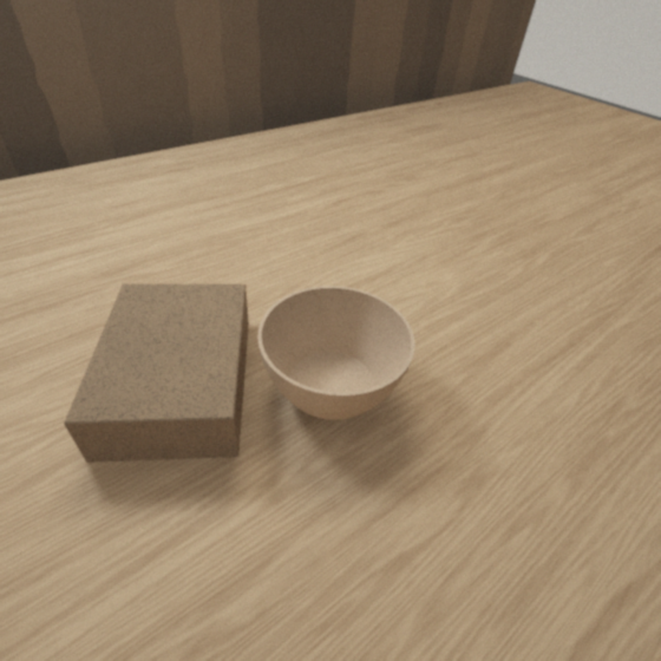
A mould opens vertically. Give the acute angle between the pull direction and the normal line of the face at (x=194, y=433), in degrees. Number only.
90
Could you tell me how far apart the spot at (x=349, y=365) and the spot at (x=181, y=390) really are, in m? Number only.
0.12
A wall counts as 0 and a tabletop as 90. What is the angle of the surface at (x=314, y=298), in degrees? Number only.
8
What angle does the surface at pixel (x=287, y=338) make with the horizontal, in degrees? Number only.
66
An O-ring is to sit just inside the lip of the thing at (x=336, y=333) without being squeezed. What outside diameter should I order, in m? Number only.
0.10
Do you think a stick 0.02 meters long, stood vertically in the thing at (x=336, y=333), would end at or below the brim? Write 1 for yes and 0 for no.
1
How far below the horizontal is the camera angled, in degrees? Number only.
43
